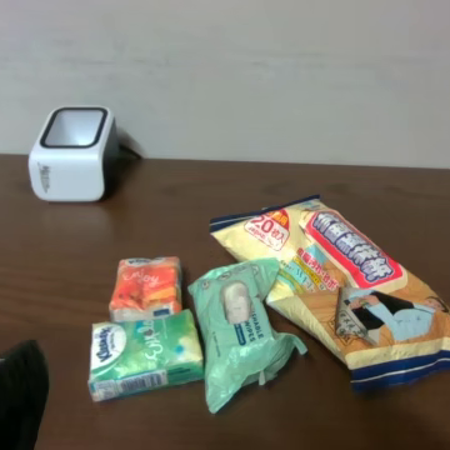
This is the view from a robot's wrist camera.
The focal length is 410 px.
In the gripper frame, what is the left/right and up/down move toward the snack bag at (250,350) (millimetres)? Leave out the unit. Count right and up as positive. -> [3, -112]
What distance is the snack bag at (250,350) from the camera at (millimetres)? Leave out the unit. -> 262
